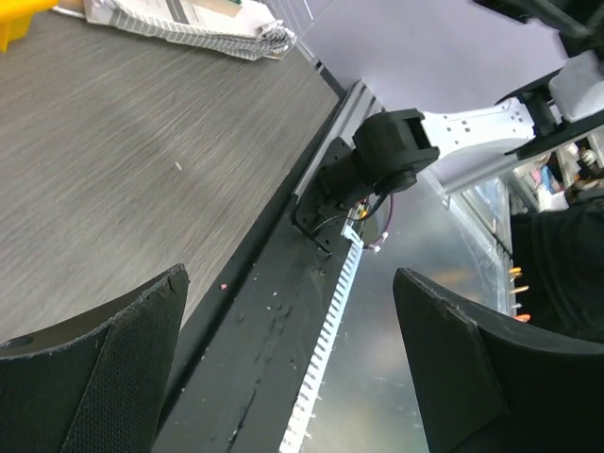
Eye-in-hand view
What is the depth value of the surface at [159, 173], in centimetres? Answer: 34.7 cm
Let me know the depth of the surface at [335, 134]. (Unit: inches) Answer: 22.7 in
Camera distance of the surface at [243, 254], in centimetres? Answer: 38.4 cm
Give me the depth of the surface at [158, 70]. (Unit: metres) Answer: 0.390 m
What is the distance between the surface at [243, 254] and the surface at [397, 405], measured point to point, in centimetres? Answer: 26.6 cm
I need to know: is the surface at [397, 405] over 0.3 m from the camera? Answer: yes
